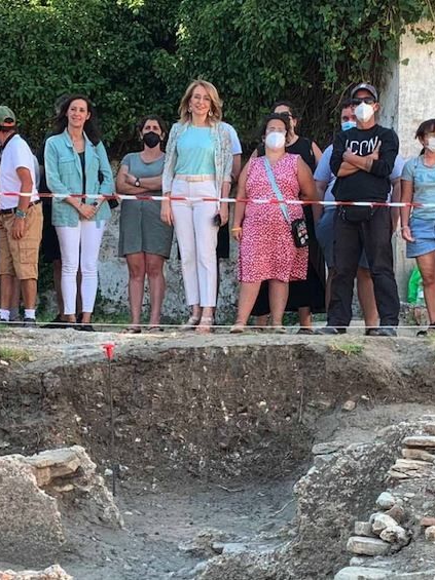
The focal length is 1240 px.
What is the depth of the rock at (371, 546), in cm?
624.6
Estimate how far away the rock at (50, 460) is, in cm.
775.4
